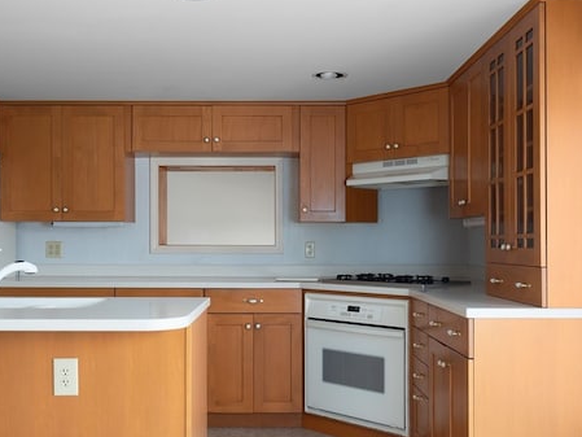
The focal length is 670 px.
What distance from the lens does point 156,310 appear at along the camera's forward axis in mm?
2439

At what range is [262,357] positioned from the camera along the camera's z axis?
4181 mm

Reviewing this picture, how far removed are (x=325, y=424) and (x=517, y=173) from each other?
2.11m

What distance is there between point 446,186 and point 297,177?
41.4 inches

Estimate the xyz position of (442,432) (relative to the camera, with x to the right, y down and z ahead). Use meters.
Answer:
(0.67, 0.94, 2.94)

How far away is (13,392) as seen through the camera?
7.67 feet

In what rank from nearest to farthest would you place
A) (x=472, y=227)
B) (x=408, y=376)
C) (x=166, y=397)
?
(x=166, y=397) < (x=408, y=376) < (x=472, y=227)

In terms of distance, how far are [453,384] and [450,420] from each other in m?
0.16

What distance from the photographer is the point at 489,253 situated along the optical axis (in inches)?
121

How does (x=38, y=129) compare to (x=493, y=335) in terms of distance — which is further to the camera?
(x=38, y=129)

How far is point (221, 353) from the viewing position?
13.8 feet

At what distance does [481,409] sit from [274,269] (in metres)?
2.38

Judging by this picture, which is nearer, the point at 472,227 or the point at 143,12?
the point at 143,12

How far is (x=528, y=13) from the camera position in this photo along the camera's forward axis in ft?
8.41

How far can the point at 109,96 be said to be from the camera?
14.2ft

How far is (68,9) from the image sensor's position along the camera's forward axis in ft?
8.79

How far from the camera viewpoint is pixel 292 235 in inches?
187

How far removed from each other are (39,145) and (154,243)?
39.2 inches

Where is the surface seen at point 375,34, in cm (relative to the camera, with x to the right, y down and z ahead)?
(37, -81, 294)

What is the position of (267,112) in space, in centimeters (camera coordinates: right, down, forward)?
(-15, -70, 441)

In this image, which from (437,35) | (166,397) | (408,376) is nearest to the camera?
(166,397)

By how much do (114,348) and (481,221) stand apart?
2065mm
